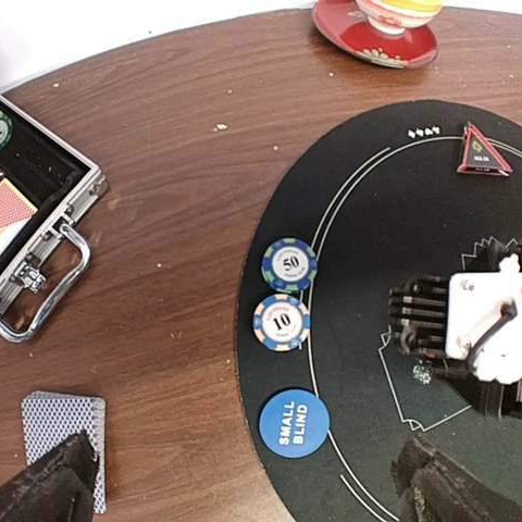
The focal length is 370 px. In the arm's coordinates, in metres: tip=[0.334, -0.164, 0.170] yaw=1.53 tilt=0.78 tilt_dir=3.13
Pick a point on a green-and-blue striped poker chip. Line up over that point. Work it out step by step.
Green-and-blue striped poker chip: at (290, 263)
Where the gripper would land: (248, 425)
Error right in the picture ≈ 0.030 m
Error up in the picture ≈ 0.115 m
Picture right, in the arm's axes = (cos(yaw), sin(yaw)) = (cos(1.53), sin(1.53)) = (0.041, 0.999)
Picture up, in the arm's axes = (-sin(yaw), cos(yaw)) = (-0.999, 0.041)
Move = error right × picture right + error up × picture up = 0.030 × (0.041, 0.999) + 0.115 × (-0.999, 0.041) = (-0.114, 0.035) m
Target = tip + move = (0.334, -0.164) + (-0.114, 0.035) = (0.220, -0.129) m
Length of the move = √((-0.114)² + 0.035²) = 0.119 m
Already lined up (within 0.02 m)? 0.119 ≥ 0.02, so no
